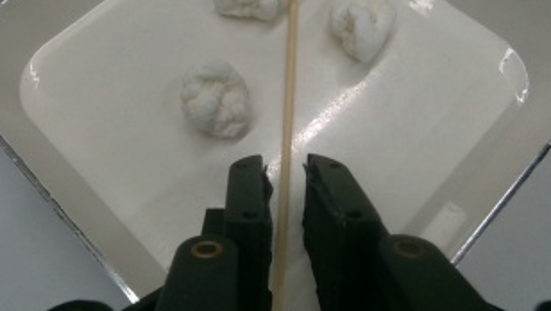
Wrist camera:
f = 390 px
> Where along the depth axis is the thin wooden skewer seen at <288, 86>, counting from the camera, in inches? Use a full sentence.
The thin wooden skewer seen at <288, 86> sits 5.1in from the camera.
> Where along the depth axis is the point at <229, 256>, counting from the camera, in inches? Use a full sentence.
The point at <229, 256> sits 2.6in from the camera.
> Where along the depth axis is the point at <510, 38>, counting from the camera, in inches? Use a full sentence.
The point at <510, 38> sits 5.5in from the camera.
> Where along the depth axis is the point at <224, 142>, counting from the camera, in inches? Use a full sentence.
The point at <224, 142> sits 4.8in from the camera.
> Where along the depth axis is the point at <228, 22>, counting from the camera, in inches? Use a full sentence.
The point at <228, 22> sits 5.5in from the camera.
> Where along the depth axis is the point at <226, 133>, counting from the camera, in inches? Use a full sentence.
The point at <226, 133> sits 4.6in from the camera.
